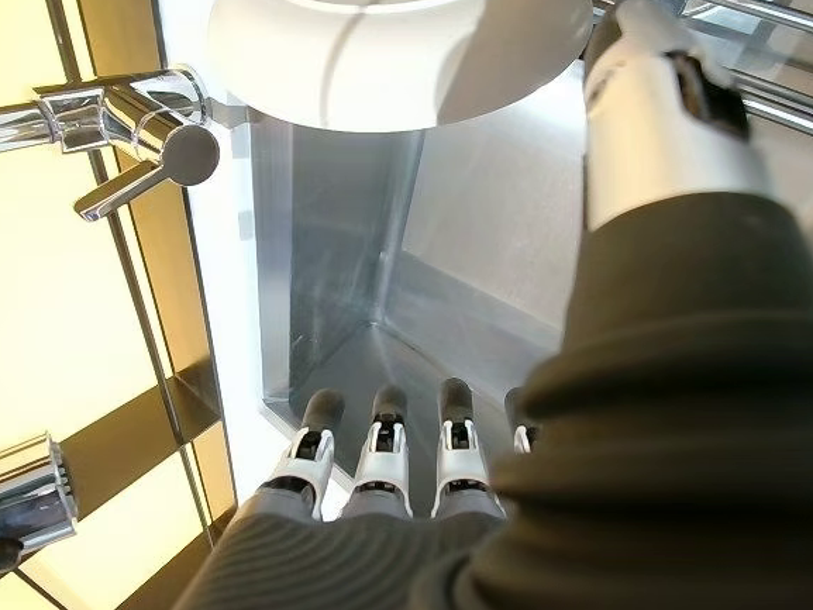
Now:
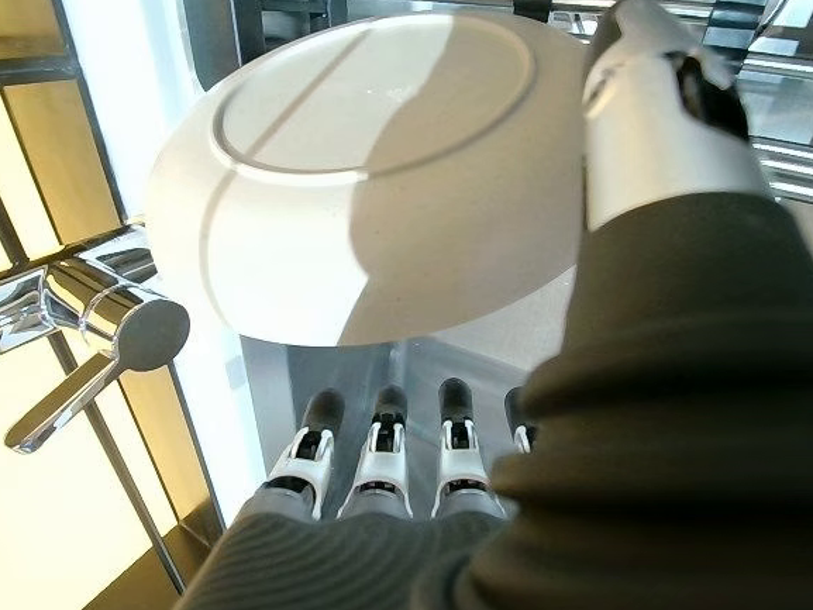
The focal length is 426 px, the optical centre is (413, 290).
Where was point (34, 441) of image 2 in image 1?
[97, 212]
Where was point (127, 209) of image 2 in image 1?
[168, 56]
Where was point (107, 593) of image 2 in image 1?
[111, 414]
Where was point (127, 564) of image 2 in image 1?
[130, 394]
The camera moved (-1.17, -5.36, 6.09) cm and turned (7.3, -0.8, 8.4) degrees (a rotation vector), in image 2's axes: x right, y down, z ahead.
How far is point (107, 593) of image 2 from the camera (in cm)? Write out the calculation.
Match in image 1: (111, 414)
Lens distortion: small
With the camera's turn undone = (111, 414) rotated by (-7.3, 0.8, -8.4) degrees = (130, 519)
Disparity in y = 519 - 593 = -74 px
Pixels from centre = 519 - 290 = 229 px
Depth = (focal length * move down - pixels from centre * move ahead) / disparity = (426 * (-5.36) - 229 * 6.09) / (-74) = (-2283.36 - 1394.61) / (-74) = -3677.97 / (-74) = 49.7 cm
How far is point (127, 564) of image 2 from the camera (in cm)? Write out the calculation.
Match in image 1: (130, 394)
Lens distortion: small
With the camera's turn undone = (130, 394) rotated by (-7.3, 0.8, -8.4) degrees = (148, 494)
Disparity in y = 494 - 564 = -70 px
Pixels from centre = 494 - 290 = 204 px
Depth = (focal length * move down - pixels from centre * move ahead) / disparity = (426 * (-5.36) - 204 * 6.09) / (-70) = (-2283.36 - 1242.36) / (-70) = -3525.72 / (-70) = 50.4 cm
